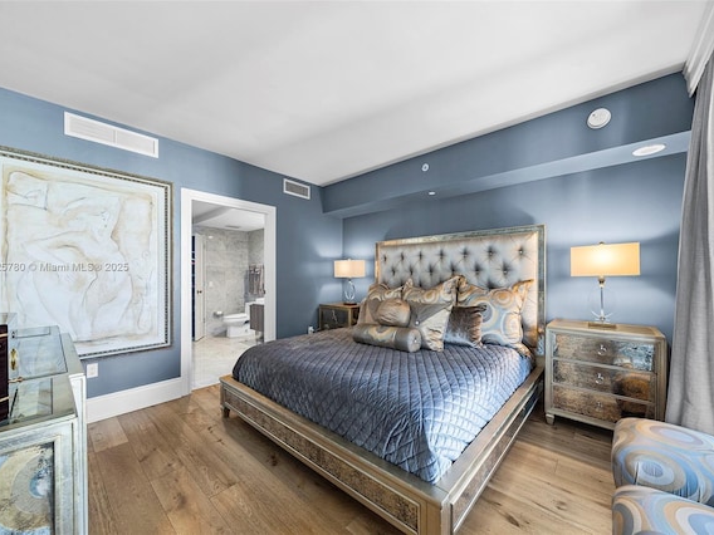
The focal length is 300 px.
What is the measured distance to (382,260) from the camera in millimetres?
3785

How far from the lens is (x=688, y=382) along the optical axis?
144cm

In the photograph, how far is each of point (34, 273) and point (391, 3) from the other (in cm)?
287

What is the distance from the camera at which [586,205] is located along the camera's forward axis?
239 centimetres

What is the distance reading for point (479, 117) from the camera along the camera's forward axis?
223 cm

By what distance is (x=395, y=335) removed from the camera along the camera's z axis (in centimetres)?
221

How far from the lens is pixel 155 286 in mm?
2751

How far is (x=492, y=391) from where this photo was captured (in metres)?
1.69

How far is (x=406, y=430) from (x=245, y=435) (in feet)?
4.72

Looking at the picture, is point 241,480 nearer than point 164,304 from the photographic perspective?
Yes

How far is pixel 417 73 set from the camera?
1781mm

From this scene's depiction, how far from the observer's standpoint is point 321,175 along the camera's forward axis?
365 centimetres

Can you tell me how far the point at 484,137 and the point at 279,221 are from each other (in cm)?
239

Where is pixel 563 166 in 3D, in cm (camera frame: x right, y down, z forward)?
(163, -79, 225)

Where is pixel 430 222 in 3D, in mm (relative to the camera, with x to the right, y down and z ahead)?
(864, -514, 3391)

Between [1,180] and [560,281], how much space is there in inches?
168

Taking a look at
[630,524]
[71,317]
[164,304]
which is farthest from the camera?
[164,304]

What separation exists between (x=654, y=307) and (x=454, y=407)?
1.96 metres

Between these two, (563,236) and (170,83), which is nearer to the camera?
(170,83)

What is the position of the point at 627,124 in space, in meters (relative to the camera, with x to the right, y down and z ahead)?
(1.78, -0.93, 1.86)

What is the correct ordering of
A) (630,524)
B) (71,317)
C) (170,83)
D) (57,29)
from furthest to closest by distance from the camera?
(71,317) → (170,83) → (57,29) → (630,524)

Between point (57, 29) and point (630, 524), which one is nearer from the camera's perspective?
point (630, 524)

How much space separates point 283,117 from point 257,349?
5.98 ft
